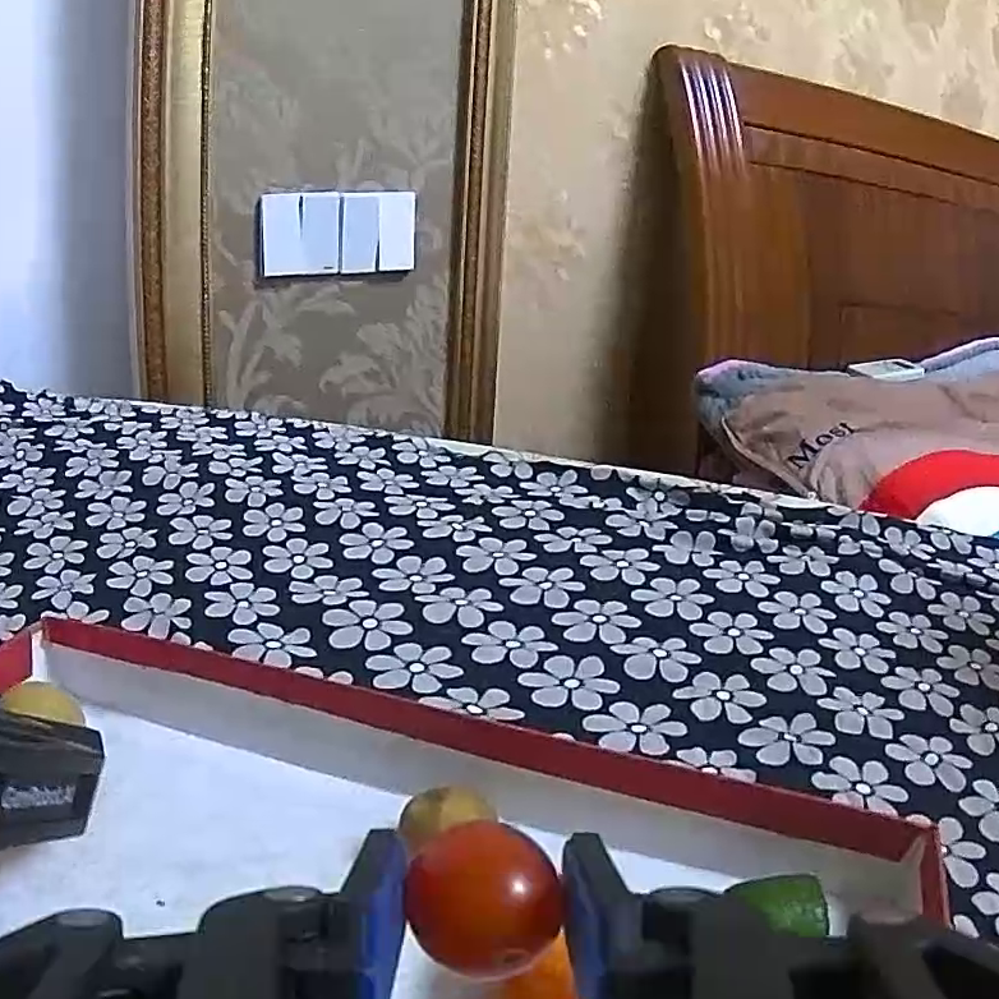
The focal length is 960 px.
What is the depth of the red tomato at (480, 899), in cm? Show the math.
Physical size ~ 2.2 cm
Edge pixels: (427, 953), (536, 844)
Size in the image = sqrt((536 - 427)**2 + (953 - 844)**2) = 154 px
Depth = focal length * physical size / size in the image = 960 * 2.2 / 154 = 13.7 cm
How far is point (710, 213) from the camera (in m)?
1.081
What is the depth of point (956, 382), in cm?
120.6
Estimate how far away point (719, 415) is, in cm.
111.3
